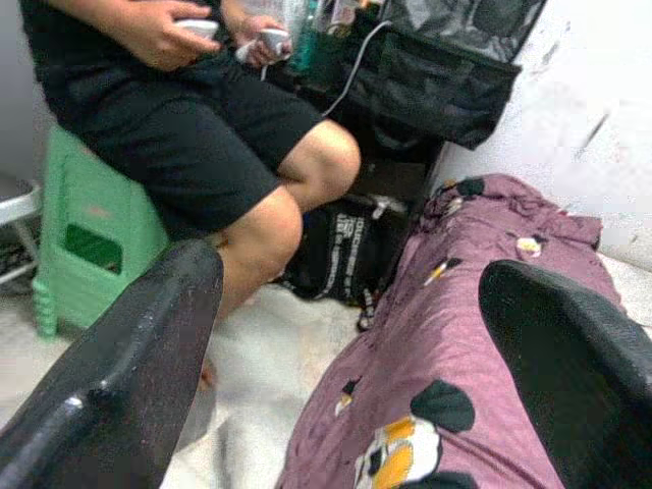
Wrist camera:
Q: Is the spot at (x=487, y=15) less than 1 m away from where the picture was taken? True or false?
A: False.
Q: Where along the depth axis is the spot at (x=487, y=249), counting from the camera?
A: 1.074 m or so.
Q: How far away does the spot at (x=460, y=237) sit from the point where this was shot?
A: Maybe 1.143 m.
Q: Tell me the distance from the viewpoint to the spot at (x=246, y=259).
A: It's 0.718 m away.
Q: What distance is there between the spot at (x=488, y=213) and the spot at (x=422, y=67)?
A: ~0.513 m
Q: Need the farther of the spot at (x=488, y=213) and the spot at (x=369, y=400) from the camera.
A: Looks like the spot at (x=488, y=213).
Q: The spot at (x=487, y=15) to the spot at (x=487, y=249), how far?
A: Looks like 0.682 m.
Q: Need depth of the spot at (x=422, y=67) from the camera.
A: It's about 0.996 m away.
